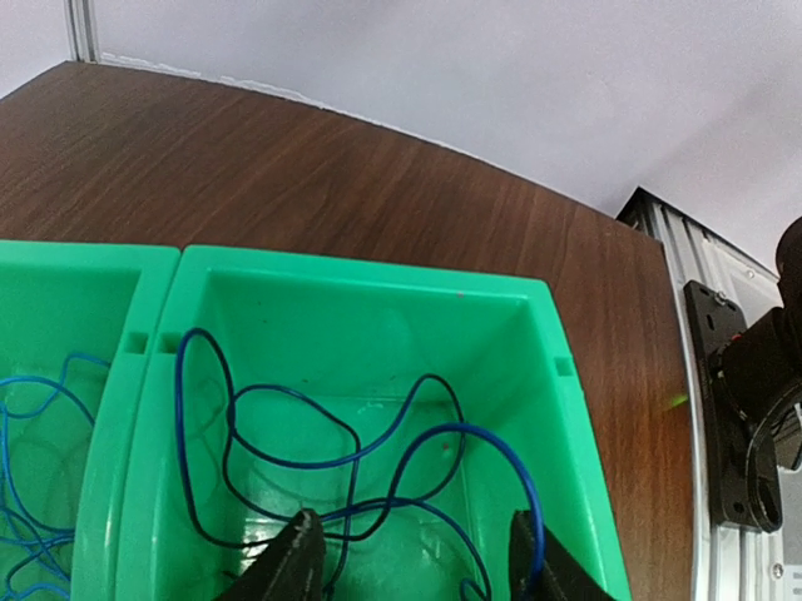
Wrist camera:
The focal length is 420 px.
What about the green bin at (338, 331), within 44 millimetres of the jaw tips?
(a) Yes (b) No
(b) No
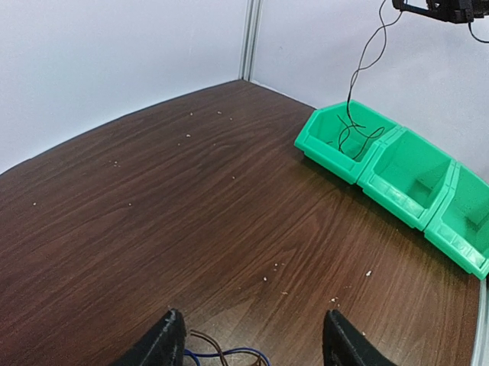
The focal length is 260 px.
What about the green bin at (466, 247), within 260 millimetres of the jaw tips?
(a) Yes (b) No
(b) No
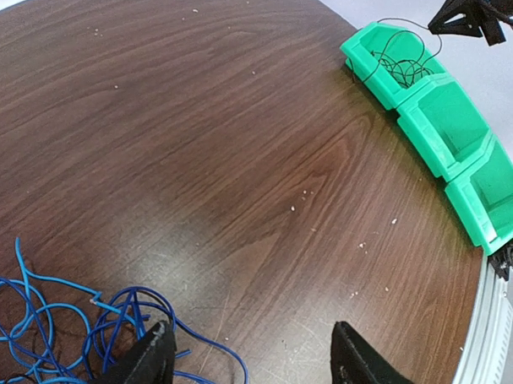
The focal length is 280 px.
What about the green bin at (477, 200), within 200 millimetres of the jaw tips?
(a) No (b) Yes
(a) No
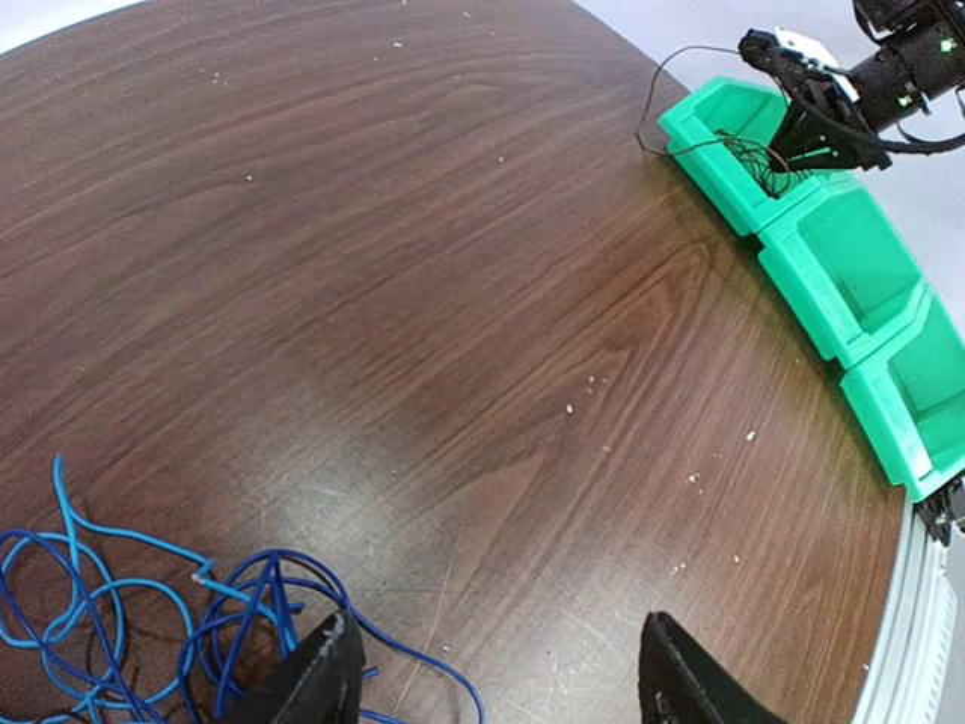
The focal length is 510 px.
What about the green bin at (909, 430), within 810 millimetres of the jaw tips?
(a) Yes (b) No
(a) Yes
